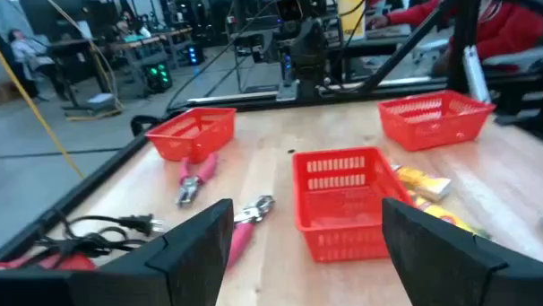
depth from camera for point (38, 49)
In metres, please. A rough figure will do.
4.2 meters
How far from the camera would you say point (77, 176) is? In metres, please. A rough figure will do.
2.5 meters
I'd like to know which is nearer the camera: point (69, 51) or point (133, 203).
point (133, 203)
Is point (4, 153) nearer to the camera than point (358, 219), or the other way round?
point (358, 219)
